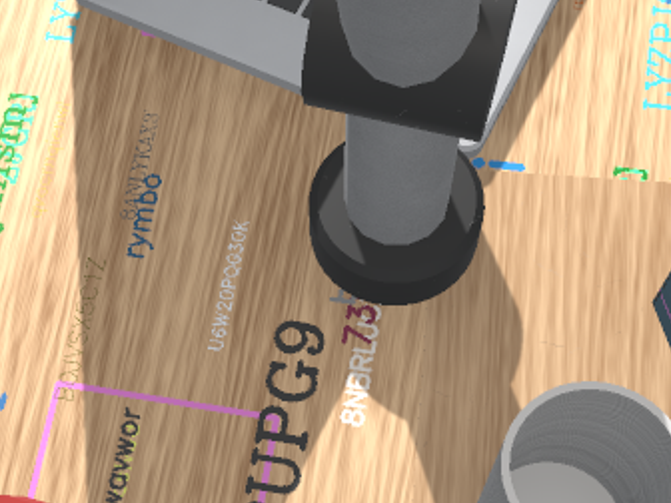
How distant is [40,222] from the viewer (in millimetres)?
624

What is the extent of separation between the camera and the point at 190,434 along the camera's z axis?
22.86 inches

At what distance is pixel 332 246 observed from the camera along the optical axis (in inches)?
22.85

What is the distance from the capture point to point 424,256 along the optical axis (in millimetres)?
577

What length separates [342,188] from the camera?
0.591 meters
